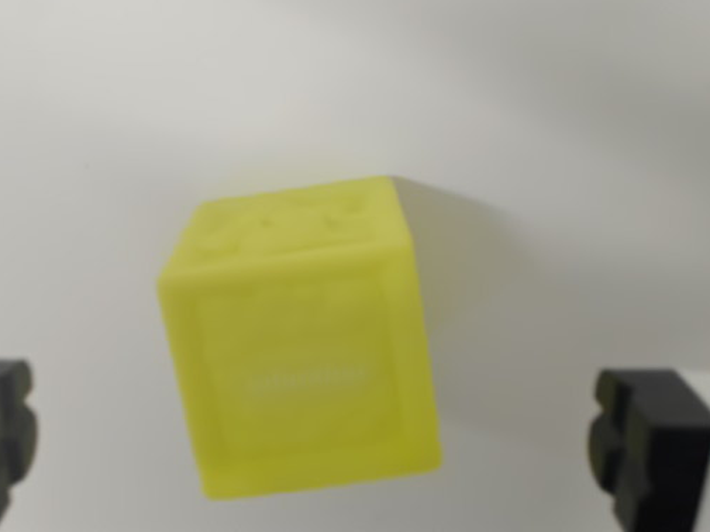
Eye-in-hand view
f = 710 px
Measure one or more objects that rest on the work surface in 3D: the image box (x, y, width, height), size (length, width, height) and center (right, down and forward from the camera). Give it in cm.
1. yellow cube block: [159, 177, 282, 321], [5.5, 5.2, 5.1], [-1.2, 1.3, 17.4] cm

